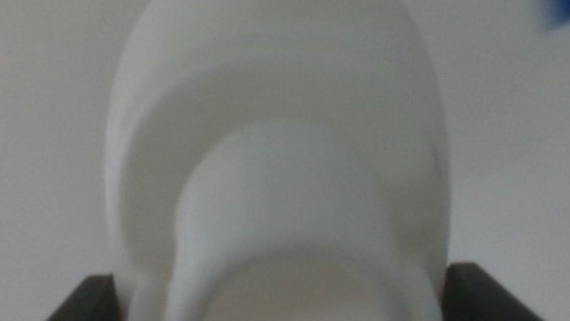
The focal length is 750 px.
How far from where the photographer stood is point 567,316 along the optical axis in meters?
0.198

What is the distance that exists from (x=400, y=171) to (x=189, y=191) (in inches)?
2.13

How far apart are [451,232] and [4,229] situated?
4.35 inches

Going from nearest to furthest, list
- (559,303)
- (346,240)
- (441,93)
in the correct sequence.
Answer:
(346,240), (441,93), (559,303)

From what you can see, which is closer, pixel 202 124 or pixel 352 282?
pixel 352 282

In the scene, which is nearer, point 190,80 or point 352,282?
point 352,282

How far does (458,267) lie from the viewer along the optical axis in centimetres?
11.9

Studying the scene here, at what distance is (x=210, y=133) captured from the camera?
0.142 m

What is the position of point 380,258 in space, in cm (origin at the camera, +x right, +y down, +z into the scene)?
(1.6, 1.6, 12.6)

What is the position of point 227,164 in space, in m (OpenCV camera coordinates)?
(-0.010, 0.001, 0.132)

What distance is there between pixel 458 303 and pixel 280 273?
28 millimetres

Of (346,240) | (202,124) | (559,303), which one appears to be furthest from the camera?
(559,303)

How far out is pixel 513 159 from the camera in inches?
6.95

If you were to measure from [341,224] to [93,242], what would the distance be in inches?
3.34

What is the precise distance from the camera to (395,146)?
0.538ft

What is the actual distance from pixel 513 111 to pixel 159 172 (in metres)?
0.082

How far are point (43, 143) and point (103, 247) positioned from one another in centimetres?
3.0

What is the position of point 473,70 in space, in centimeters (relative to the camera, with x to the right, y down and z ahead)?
(4.2, -2.0, 16.7)

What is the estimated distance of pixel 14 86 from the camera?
17.1cm

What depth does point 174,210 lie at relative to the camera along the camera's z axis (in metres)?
0.142

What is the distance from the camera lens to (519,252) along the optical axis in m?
0.188

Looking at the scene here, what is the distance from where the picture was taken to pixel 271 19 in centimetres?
15.3

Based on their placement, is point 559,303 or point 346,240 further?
point 559,303
